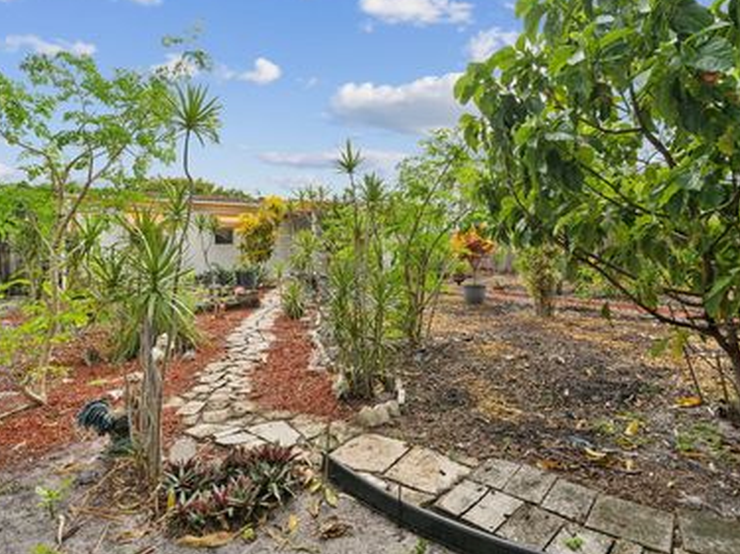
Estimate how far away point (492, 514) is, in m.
2.242
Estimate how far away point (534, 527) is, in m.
2.123
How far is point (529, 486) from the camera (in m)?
2.471
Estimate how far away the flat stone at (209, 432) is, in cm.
335.2
